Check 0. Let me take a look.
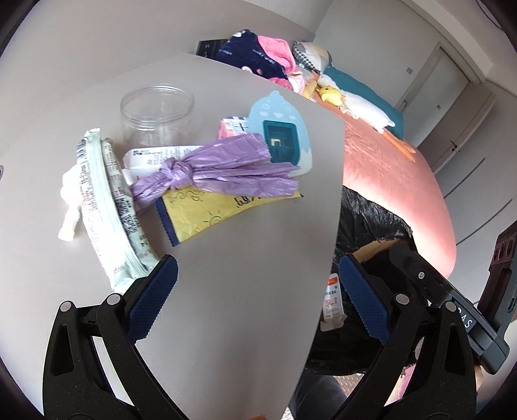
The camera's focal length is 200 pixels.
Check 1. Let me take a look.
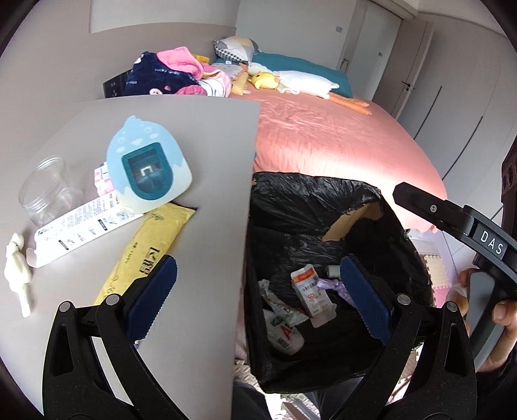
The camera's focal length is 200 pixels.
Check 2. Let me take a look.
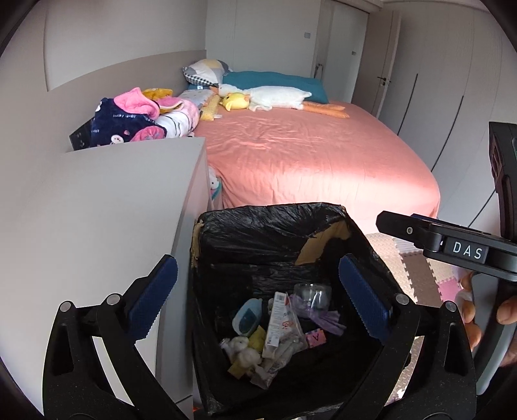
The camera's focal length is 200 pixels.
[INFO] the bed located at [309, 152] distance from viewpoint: 1005 mm.
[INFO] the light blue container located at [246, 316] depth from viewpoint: 389 mm.
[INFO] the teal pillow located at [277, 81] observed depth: 1574 mm.
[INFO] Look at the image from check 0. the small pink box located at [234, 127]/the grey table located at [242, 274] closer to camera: The grey table.
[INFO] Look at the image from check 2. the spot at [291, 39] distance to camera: 2073 mm.
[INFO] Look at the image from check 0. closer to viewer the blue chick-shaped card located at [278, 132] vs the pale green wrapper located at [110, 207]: The pale green wrapper.
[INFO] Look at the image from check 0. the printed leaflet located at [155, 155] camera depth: 164 mm.
